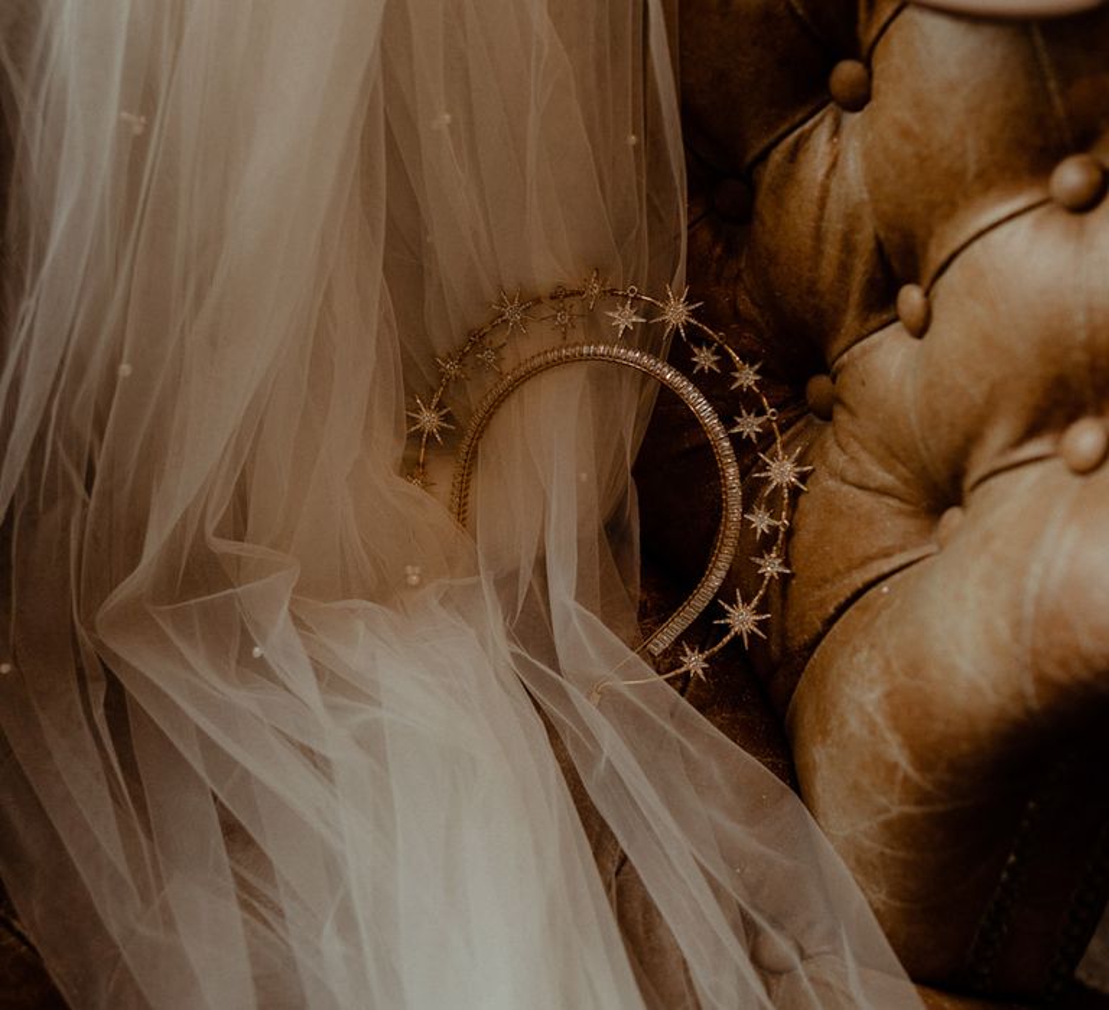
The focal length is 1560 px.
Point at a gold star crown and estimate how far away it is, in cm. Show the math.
Pixel: (719, 436)
Opposite edges: (491, 306), (789, 572)
Size in the image = sqrt((789 - 491)**2 + (572 - 306)**2) = 399 px
Actual size ~ 19.0 cm
Distance from the camera = focal length * actual size / size in the image = 1560 * 19.0 / 399 = 74.3 cm
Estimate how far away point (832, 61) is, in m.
0.682
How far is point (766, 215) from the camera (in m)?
0.716
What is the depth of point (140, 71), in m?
0.676
